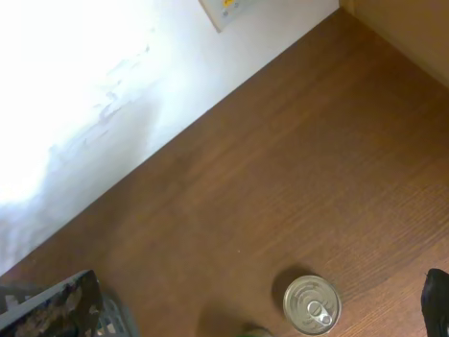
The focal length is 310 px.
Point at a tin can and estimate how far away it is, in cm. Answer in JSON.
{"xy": [312, 302], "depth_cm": 41.2}
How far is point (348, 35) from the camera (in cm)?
56.8
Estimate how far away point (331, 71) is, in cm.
55.4
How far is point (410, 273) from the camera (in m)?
0.417
